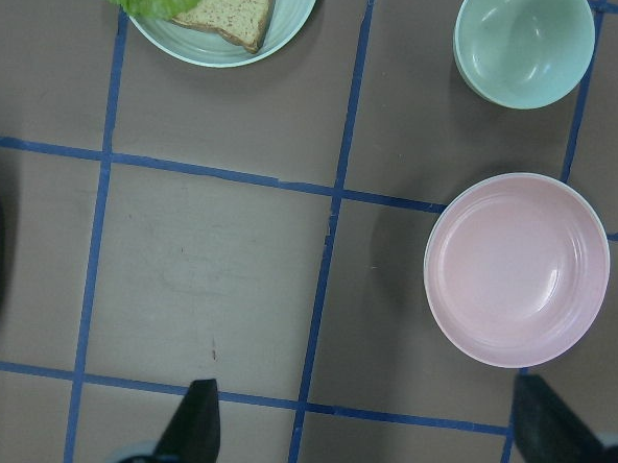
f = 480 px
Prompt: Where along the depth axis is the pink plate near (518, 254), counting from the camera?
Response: roughly 53.0 cm

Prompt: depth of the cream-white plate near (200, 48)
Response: roughly 48.8 cm

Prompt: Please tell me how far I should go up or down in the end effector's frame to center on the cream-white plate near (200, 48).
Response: 18.7 cm up

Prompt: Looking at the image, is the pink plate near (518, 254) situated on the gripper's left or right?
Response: right

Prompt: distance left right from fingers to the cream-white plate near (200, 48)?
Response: 14.1 cm left

